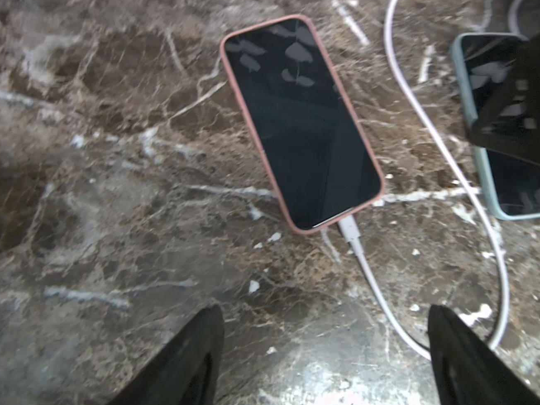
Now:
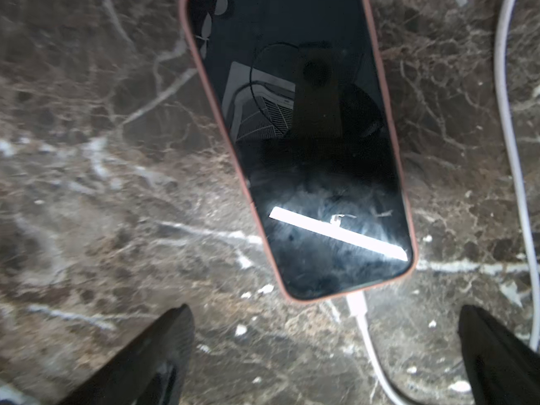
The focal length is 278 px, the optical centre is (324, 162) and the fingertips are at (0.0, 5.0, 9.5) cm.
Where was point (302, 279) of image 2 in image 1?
[304, 209]
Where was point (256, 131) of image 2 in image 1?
[264, 105]
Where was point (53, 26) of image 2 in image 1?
[138, 66]
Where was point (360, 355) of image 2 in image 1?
[365, 298]
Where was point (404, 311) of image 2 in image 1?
[390, 243]
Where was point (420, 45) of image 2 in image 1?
[350, 63]
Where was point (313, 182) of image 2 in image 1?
[303, 132]
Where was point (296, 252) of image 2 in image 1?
[298, 187]
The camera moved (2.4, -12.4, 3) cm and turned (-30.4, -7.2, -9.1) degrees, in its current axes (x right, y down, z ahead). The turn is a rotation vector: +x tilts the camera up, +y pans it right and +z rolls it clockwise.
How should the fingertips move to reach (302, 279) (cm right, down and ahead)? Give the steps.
Match in image 1: (304, 209)
Lens distortion: small
Corrected for the turn = (304, 209) rotated by (30.4, 7.2, 9.1) degrees = (344, 56)
Shift in y = 56 - 279 = -223 px
Pixels from centre = 56 - 162 = -106 px
Depth = (focal length · move down - pixels from centre · move ahead) / shift = (278 · (-12.4) - (-106) · 3) / (-223) = (-3447.2 - (-318)) / (-223) = -3129.2 / (-223) = 14.0 cm
Right of the camera ≈ -1.1 cm
Down from the camera ≈ 5.5 cm
From the fingertips = (right, down, depth) - fingertips = (-1.1, 5.5, 14.0) - (0.0, 5.0, 9.5) = (-1.1, 0.5, 4.5) cm
Between the fingers? no
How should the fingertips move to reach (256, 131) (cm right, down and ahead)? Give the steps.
Match in image 1: (264, 105)
Lens distortion: small
Corrected for the turn = (264, 105) rotated by (30.4, 7.2, 9.1) degrees = (314, -94)
Shift in y = -94 - 131 = -225 px
Pixels from centre = -94 - 162 = -256 px
Depth = (focal length · move down - pixels from centre · move ahead) / shift = (278 · (-12.4) - (-256) · 3) / (-225) = (-3447.2 - (-768)) / (-225) = -2679.2 / (-225) = 11.9 cm
Right of the camera = (x - centre x) · depth / focal length = (256 - 324) · 11.9 / 278 = -2.9 cm
Down from the camera = (y - centre y) · depth / focal length = (131 - 162) · 11.9 / 278 = -1.3 cm
From the fingertips = (right, down, depth) - fingertips = (-2.9, -1.3, 11.9) - (0.0, 5.0, 9.5) = (-2.9, -6.3, 2.4) cm
Between the fingers? no
